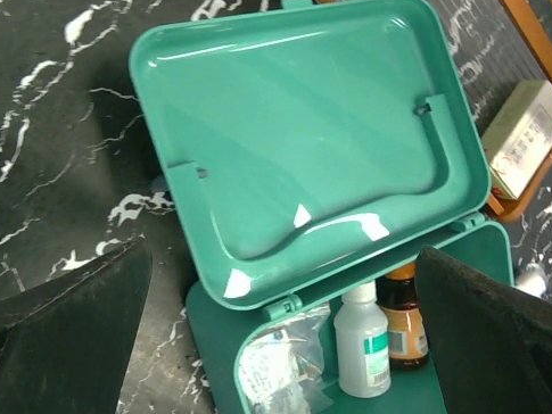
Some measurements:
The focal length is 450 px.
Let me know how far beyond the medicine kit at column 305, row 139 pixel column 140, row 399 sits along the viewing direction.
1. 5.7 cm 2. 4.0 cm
1
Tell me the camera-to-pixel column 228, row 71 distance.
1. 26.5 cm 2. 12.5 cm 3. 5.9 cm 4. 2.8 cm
1
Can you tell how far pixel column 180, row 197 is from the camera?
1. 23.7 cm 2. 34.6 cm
1
